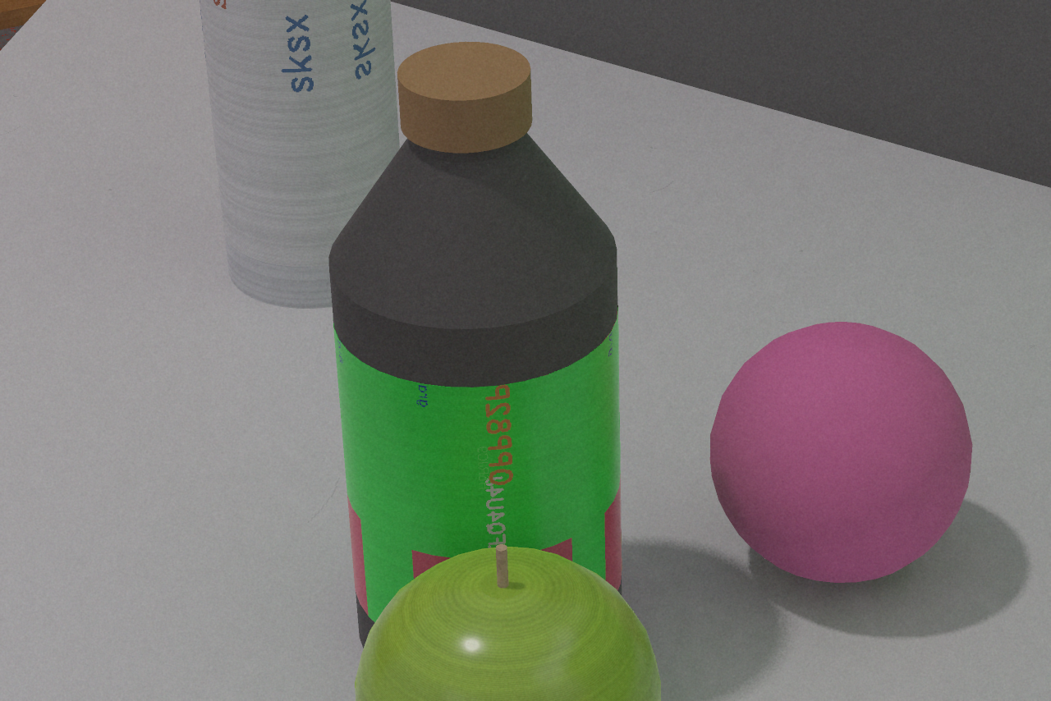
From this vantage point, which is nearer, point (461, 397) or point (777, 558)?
point (461, 397)

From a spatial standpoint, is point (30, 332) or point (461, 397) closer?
point (461, 397)

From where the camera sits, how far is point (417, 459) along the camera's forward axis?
0.607 meters

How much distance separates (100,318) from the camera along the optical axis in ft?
2.635

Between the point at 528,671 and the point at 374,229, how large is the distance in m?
0.108

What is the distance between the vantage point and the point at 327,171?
78.0 centimetres

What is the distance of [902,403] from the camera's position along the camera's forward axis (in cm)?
64.2

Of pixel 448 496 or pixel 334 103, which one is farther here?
pixel 334 103

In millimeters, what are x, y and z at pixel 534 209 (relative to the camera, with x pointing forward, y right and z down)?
(590, 2, -32)

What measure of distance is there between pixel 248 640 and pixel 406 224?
0.443 feet

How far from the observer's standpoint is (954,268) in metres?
0.813

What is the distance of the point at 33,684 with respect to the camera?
0.654 meters

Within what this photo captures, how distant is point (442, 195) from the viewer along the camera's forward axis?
0.586m

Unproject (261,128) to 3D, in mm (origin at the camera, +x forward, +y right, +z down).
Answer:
(773, -78, -66)

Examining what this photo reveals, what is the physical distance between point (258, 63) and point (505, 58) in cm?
18.5

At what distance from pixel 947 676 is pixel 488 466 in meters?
0.132

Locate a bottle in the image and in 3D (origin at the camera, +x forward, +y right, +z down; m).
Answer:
(475,340), at (0.586, -0.011, -0.002)

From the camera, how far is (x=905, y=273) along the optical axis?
2.660ft
